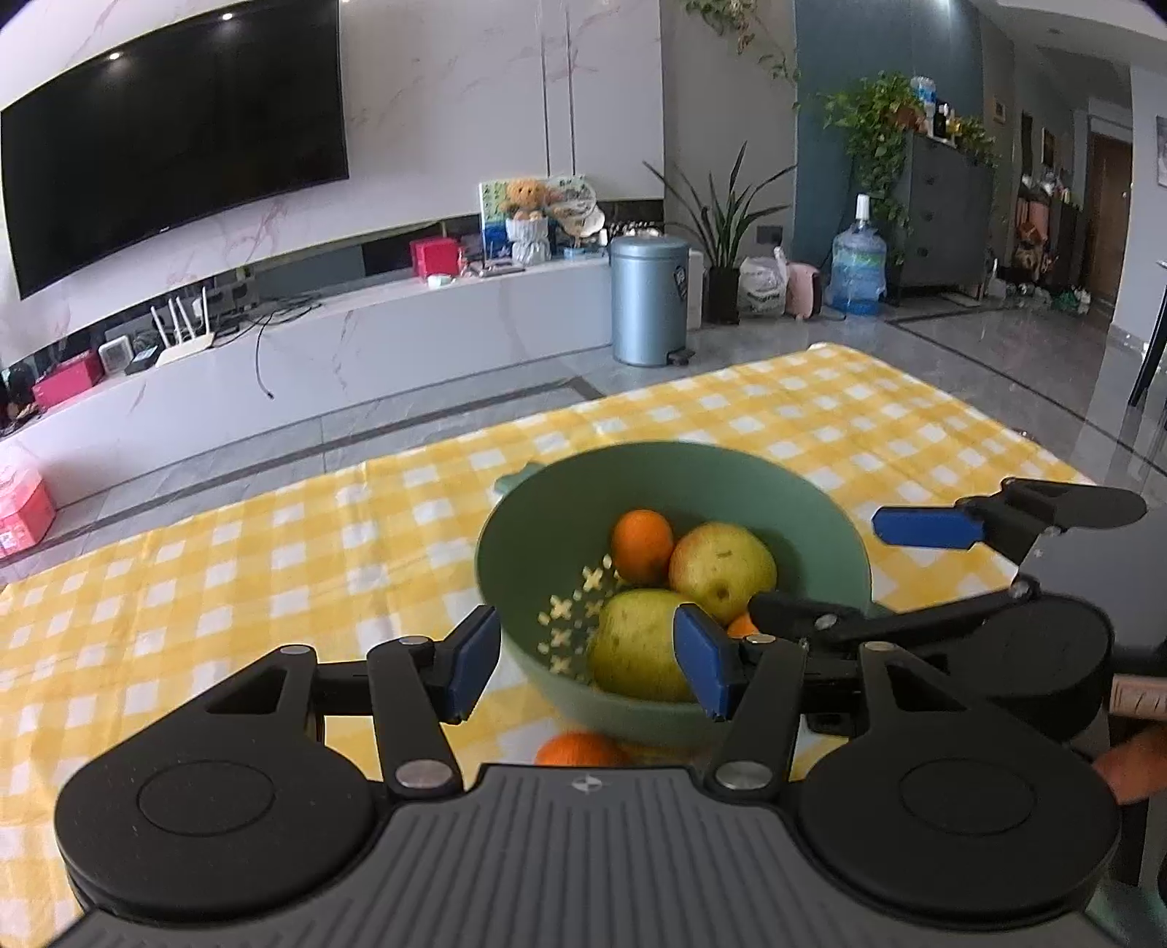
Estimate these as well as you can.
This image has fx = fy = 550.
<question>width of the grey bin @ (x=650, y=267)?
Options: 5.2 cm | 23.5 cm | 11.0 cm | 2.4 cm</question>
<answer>23.5 cm</answer>
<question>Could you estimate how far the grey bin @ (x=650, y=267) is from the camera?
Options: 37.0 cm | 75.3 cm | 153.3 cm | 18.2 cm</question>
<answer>153.3 cm</answer>
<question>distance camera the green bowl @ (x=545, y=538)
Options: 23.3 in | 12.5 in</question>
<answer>12.5 in</answer>
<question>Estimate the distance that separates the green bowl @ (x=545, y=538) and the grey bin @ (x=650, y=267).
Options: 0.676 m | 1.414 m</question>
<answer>1.414 m</answer>
